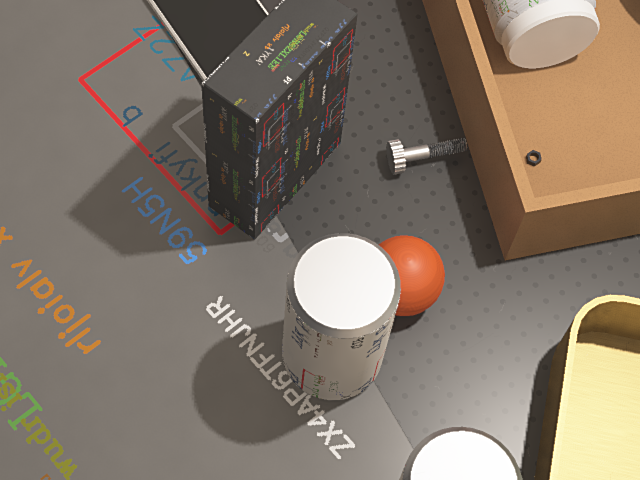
Could you estimate how far the bolt at column 419, row 152 is from the camera (centimeters)? Round it.

~92 centimeters

In this picture, how far from the camera is the can at column 338, row 315 (centimeters)? Round it.

~75 centimeters

i need the depth for the box at column 276, row 109
[centimeters] Round it.

~77 centimeters

Need to know the nearer one: point column 509, row 71 or point column 430, row 436.

point column 430, row 436

depth of the ball at column 415, row 273
[centimeters] Round it.

~84 centimeters

Calculate the distance from the box at column 276, row 109 to the ball at column 415, row 273. [centimeters] Round it.

~15 centimeters

